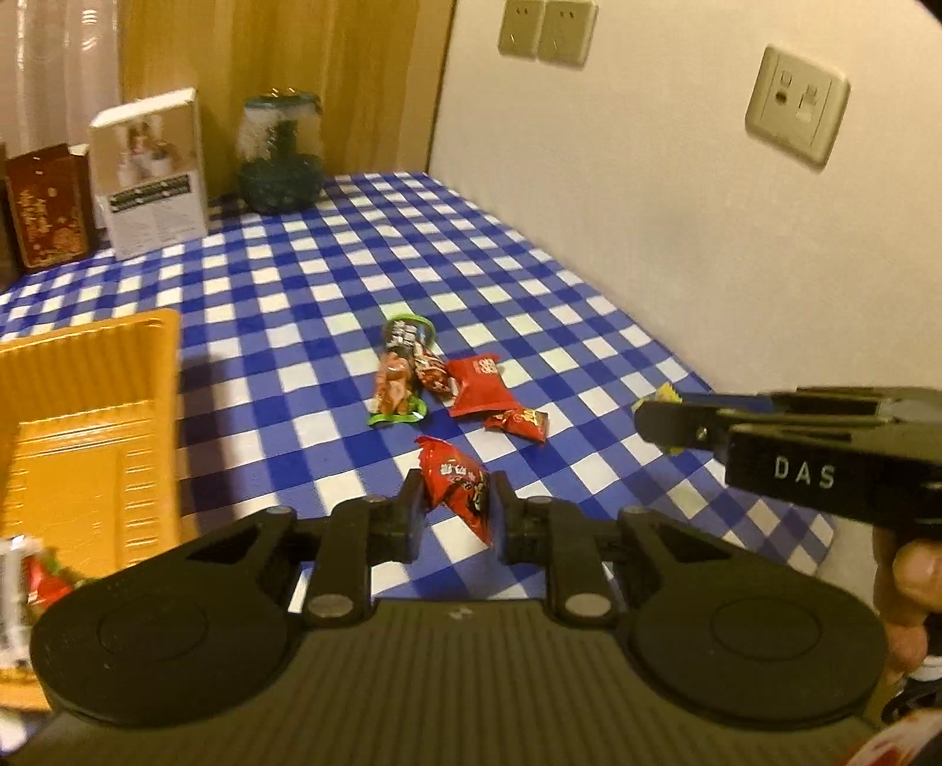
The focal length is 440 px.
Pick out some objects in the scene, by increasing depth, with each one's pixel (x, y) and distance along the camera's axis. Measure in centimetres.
- green snack packet: [397, 398], 31.7 cm
- white box: [148, 171], 38.3 cm
- glass jar: [281, 171], 50.4 cm

